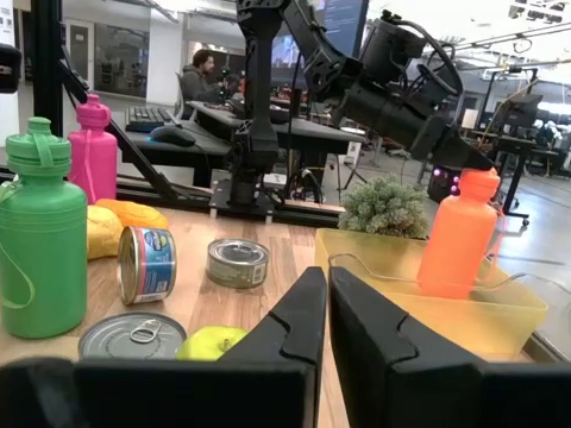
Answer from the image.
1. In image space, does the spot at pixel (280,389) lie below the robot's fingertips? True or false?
True.
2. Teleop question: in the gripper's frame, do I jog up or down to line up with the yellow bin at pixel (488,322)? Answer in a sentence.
In the gripper's frame, pointing straight at the yellow bin at pixel (488,322) requires the gripper to move down.
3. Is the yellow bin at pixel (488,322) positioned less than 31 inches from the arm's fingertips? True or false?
true
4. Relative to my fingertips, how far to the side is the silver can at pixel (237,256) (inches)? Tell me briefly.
About 3.2 inches to the left, I think.
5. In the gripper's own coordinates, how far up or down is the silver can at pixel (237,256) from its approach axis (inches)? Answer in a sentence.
The up/down move of the end effector in its own frame that lines it up with the silver can at pixel (237,256) is 6.9 inches down.
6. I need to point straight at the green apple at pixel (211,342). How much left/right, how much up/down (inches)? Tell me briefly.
About 2.8 inches to the left and 5.4 inches down.
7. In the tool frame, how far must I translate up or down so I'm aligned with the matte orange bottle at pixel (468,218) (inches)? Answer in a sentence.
The gripper's vertical error to the matte orange bottle at pixel (468,218), expressed in its own frame, is 4.7 inches down.
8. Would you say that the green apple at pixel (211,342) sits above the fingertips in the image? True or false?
False.
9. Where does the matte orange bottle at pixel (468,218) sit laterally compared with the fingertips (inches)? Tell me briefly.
Maybe 8.5 inches to the right.
